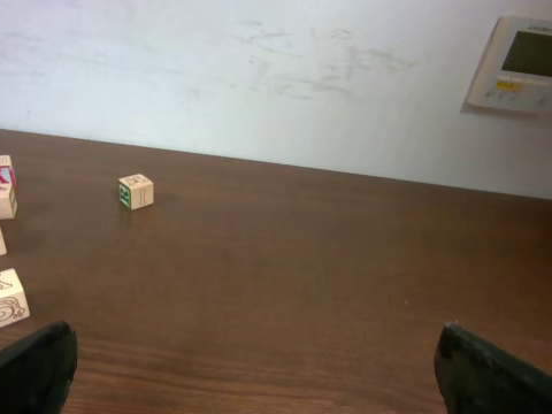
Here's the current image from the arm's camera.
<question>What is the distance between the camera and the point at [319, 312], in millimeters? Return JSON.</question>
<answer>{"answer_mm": 345}</answer>
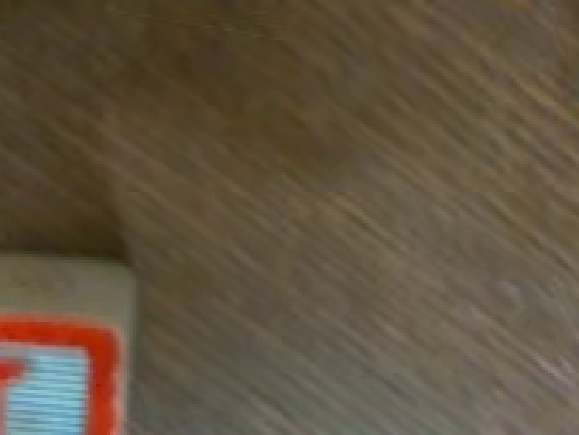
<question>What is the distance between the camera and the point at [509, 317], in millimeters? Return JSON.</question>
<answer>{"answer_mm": 141}</answer>
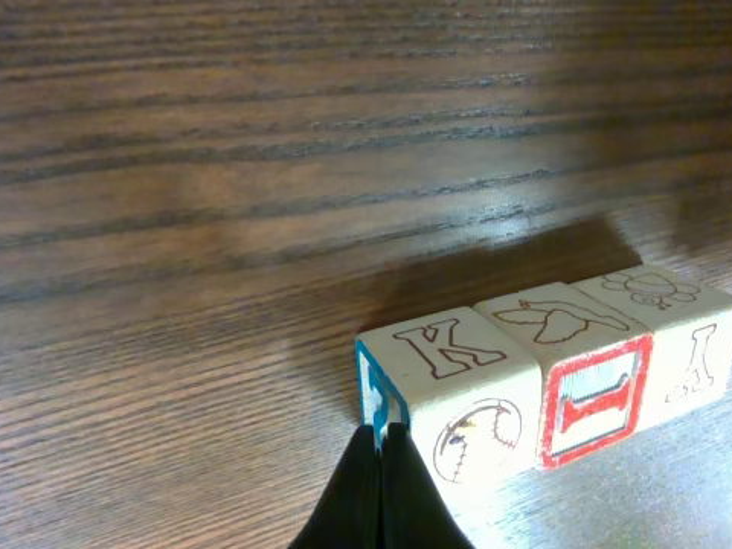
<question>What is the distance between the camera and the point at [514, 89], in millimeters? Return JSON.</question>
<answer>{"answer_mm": 109}</answer>
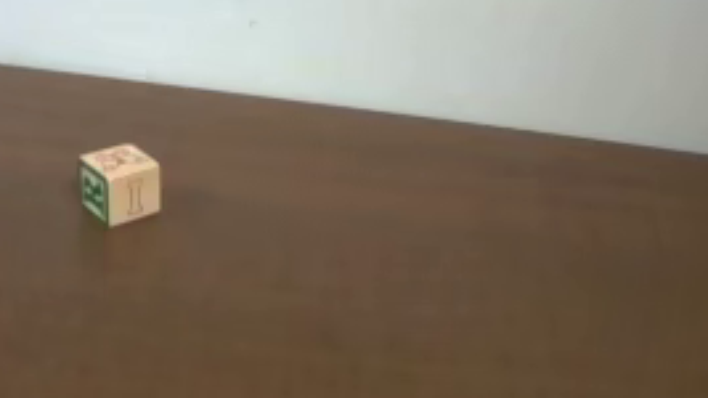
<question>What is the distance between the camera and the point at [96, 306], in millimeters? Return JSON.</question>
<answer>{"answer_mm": 395}</answer>
